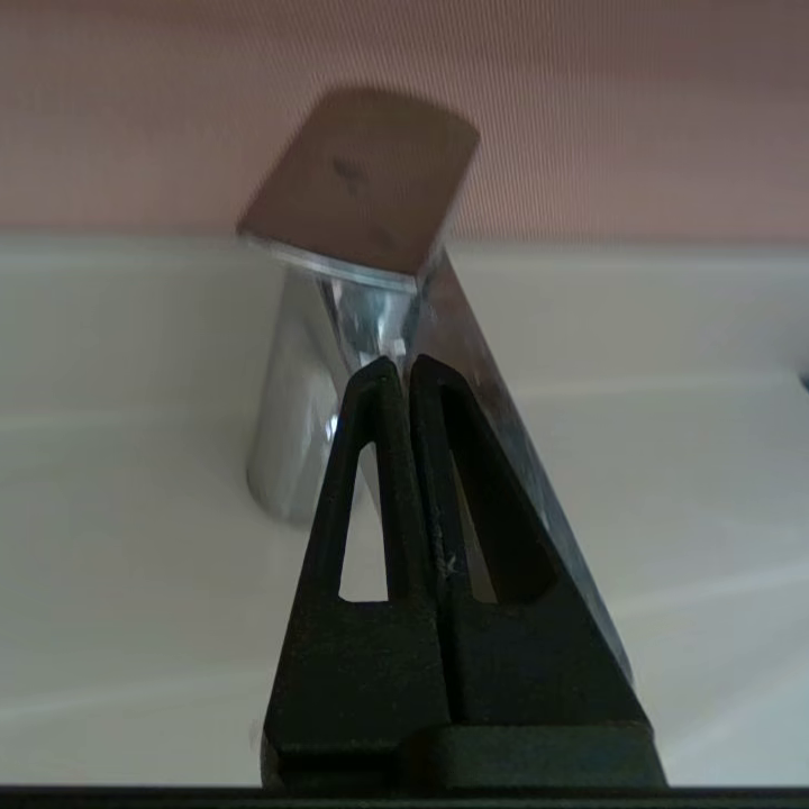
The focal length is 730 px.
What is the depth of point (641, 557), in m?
0.317
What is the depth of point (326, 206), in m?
0.145
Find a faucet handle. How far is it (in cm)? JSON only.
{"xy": [351, 206], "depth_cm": 14.7}
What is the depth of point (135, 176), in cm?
25.5
